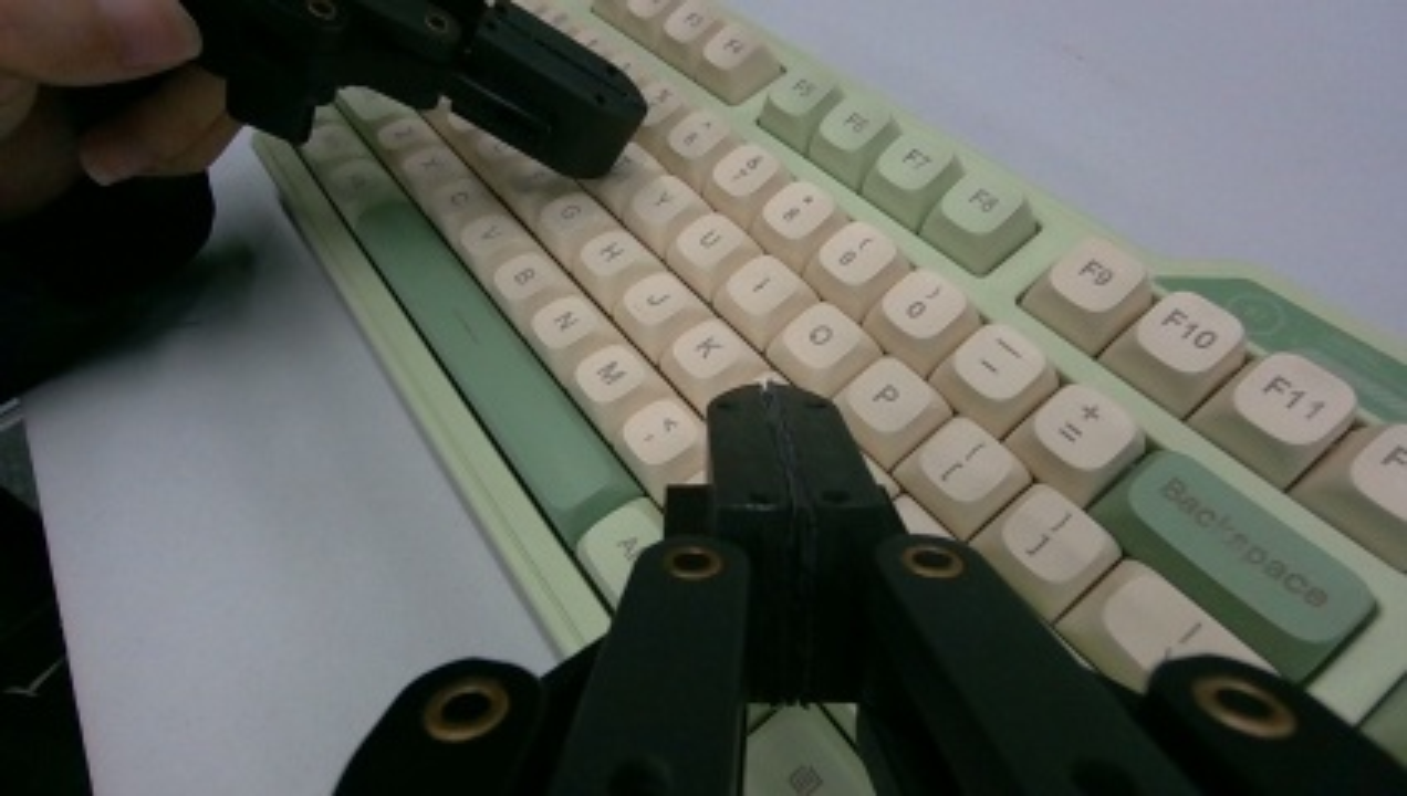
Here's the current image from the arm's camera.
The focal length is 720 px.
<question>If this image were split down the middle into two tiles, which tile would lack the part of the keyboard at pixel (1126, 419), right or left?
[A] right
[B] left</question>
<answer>B</answer>
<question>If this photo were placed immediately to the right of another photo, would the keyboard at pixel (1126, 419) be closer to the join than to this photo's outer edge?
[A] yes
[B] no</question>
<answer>B</answer>
